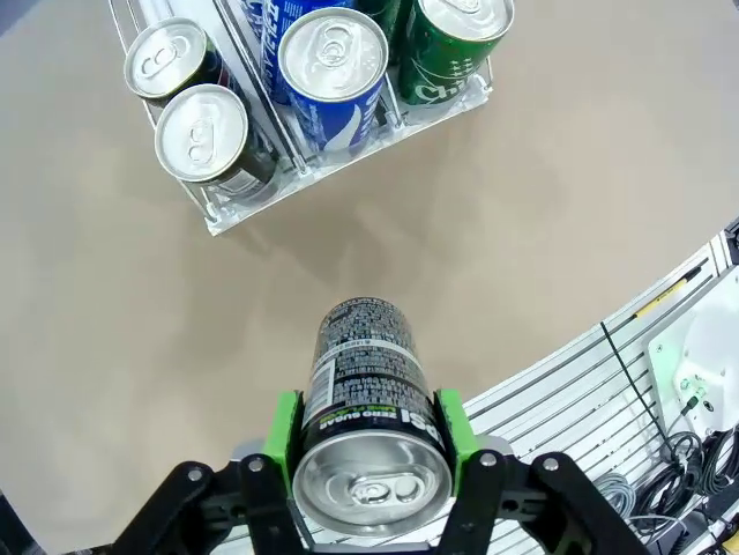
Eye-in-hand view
Query: Does the blue can @ (333, 59) fall at a range of less than 8.8 cm from the camera?
Result: No.
Query: Tell me the distance from the viewpoint to the table @ (554, 208).
Result: 33 cm.
Query: From the camera, how far is the point at (151, 433)?
Result: The camera is 33 cm from the point at (151, 433).
Query: What is the direct line distance between the green can @ (462, 35) and the table @ (554, 208)?
Result: Estimated: 20 cm.
Query: the point at (477, 157) or the green can @ (462, 35) nearer to camera
Result: I'd say the green can @ (462, 35).
Query: How much distance lies between the point at (520, 436) and the blue can @ (333, 59), point to point?
Result: My estimate is 48 cm.
